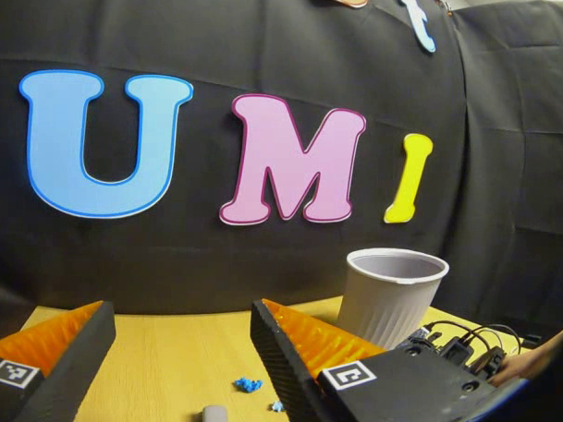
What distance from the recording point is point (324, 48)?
1.900 feet

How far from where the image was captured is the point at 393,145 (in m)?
0.75

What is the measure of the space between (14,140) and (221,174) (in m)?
0.43

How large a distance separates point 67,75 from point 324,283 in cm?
85.1

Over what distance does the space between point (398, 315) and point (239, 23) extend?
73.9 cm

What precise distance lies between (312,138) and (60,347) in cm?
63.5

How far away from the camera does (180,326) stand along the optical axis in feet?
2.17

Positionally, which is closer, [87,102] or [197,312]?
[87,102]

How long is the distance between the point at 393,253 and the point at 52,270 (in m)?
0.82

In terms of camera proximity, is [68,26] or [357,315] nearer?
[68,26]

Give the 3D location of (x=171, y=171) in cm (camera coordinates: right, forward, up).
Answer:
(-21.0, 53.5, 8.6)

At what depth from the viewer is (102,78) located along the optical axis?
1.344 ft

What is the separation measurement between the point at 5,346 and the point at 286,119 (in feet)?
2.03

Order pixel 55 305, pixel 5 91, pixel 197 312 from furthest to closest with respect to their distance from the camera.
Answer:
1. pixel 197 312
2. pixel 55 305
3. pixel 5 91

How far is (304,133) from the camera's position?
63.4 centimetres

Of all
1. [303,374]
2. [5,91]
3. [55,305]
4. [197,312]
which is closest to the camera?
[303,374]

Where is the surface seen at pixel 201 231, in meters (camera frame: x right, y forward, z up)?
(-0.171, 0.620, -0.052)

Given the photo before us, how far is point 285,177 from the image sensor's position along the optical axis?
0.65 m

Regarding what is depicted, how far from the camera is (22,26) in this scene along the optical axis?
28.3 centimetres

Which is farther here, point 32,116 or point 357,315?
point 357,315

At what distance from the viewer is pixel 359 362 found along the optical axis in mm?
88

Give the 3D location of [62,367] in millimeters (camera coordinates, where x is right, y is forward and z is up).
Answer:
(-67, 69, -67)

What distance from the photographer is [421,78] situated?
715 mm
